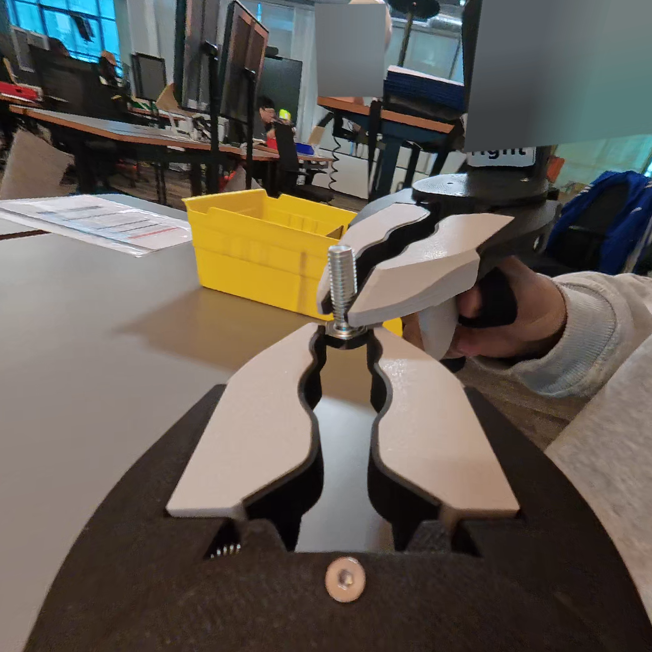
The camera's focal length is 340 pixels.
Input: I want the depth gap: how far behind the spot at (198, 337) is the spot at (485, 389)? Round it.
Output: Seen from the camera, the spot at (485, 389) lies further off than the spot at (198, 337) by about 123 cm.
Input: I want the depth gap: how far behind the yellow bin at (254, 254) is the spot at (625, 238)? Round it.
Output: Seen from the camera, the spot at (625, 238) lies further off than the yellow bin at (254, 254) by about 141 cm.
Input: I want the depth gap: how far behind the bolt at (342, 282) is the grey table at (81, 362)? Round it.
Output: Seen from the camera, the grey table at (81, 362) lies further off than the bolt at (342, 282) by about 16 cm.
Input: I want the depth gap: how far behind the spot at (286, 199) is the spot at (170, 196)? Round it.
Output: Seen from the camera, the spot at (170, 196) lies further off than the spot at (286, 199) by about 357 cm.
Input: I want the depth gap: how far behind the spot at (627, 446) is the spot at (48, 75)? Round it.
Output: Seen from the camera, the spot at (48, 75) lies further off than the spot at (627, 446) by about 267 cm.
